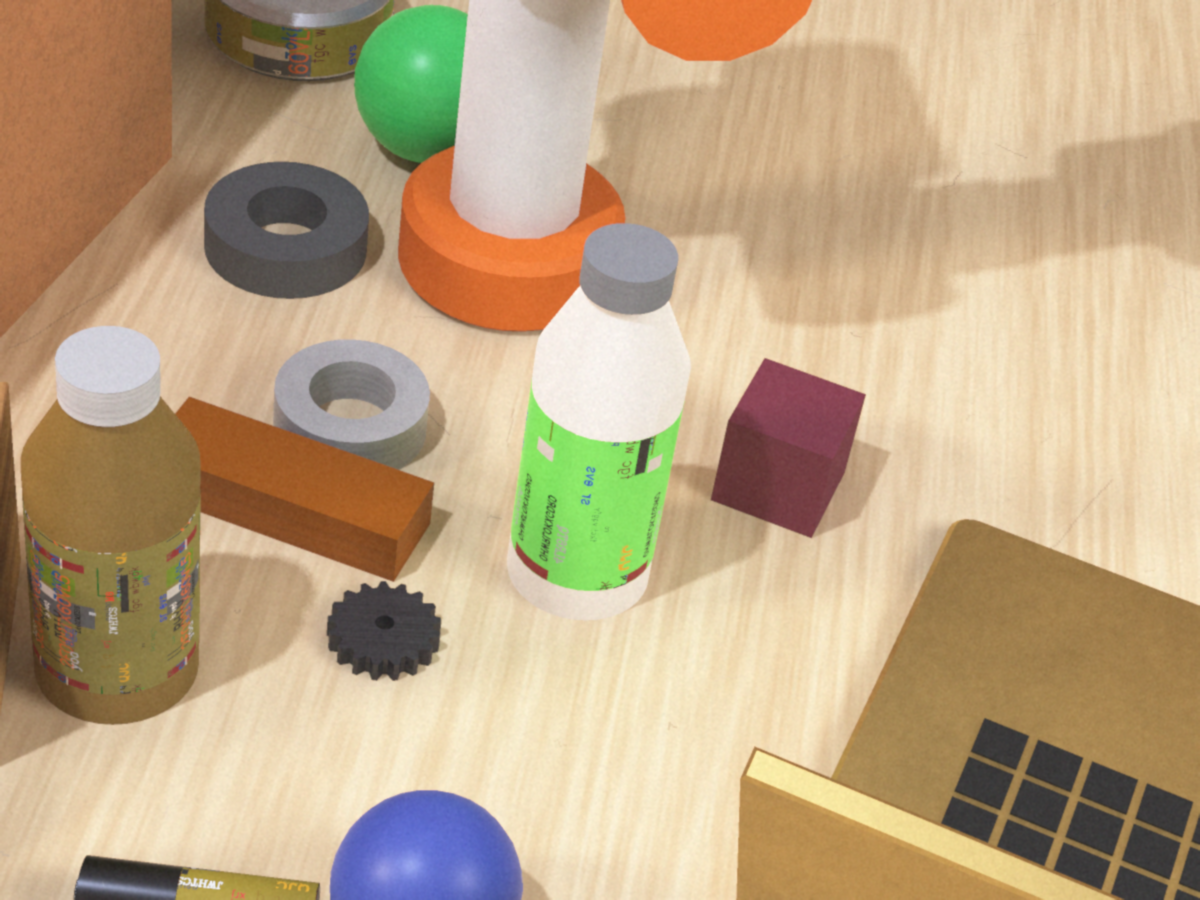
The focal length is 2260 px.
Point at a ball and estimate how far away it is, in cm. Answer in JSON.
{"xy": [413, 80], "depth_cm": 92.7}
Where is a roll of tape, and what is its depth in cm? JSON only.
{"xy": [361, 381], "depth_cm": 85.3}
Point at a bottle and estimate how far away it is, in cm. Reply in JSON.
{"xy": [112, 535], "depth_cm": 67.2}
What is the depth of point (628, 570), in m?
0.780
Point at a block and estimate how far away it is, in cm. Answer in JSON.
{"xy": [787, 447], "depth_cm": 81.2}
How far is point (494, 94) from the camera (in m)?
0.845
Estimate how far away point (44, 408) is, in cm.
83.4
